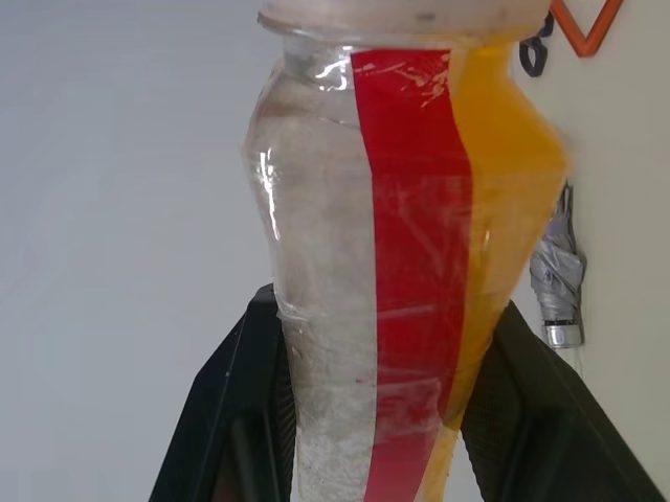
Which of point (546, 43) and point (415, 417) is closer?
point (415, 417)

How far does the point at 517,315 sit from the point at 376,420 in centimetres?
3.1

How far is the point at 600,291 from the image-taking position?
403 mm

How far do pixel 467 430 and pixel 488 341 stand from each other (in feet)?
0.073

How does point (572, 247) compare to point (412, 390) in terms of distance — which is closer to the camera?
point (412, 390)

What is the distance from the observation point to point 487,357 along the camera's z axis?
0.067m

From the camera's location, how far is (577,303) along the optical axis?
17.33 inches

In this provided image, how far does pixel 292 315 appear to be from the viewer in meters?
0.067

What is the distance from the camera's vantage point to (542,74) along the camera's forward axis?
1.644ft

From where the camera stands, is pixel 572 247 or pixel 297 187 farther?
pixel 572 247

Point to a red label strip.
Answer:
(410, 263)

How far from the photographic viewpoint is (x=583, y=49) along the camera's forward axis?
396 mm

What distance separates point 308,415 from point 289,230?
0.037 metres

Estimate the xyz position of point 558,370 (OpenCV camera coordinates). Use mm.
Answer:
(34, 18, 63)

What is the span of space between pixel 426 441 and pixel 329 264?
4.0 cm

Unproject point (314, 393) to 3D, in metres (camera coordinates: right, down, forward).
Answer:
(-0.004, 0.025, 0.072)

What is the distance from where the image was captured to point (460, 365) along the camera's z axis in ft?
0.218

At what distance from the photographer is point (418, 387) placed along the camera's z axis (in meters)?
0.068
